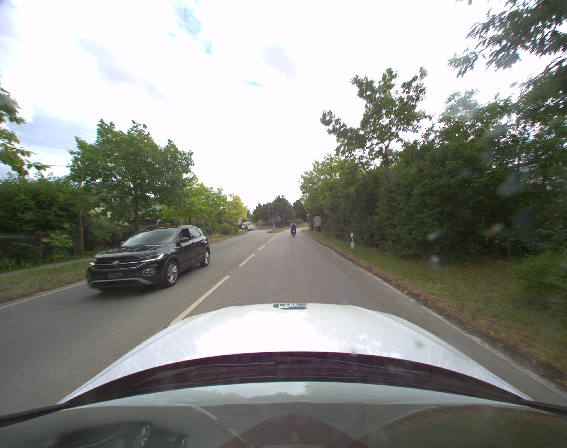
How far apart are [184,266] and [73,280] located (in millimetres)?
3525

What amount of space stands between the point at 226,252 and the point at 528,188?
41.4 ft

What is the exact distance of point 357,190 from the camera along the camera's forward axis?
41.0ft

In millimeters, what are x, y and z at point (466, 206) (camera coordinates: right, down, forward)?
(5906, -540, 7013)

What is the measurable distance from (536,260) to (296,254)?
780 cm

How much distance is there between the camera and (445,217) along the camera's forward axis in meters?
8.16

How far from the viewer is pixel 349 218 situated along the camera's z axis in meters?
15.4

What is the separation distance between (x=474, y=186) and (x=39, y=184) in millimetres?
21946

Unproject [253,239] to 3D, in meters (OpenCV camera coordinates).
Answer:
(-3.38, 1.69, 21.38)

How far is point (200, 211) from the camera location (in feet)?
66.9

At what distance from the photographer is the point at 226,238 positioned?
25.5 metres

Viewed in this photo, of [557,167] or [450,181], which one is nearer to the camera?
[557,167]

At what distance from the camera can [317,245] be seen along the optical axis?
1416cm

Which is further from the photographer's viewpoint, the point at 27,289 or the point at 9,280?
the point at 9,280

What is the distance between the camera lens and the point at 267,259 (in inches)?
347

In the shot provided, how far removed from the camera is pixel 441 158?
22.8ft

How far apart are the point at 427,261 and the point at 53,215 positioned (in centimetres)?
2120

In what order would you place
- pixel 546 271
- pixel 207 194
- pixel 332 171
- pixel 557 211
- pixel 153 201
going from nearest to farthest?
1. pixel 546 271
2. pixel 557 211
3. pixel 332 171
4. pixel 153 201
5. pixel 207 194

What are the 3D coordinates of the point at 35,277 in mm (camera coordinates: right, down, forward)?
(-8175, 1744, 6886)

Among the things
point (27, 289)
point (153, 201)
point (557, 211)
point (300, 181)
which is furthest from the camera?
point (300, 181)

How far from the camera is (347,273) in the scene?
20.9ft

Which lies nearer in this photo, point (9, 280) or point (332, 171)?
point (9, 280)

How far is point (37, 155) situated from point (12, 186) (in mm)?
11073
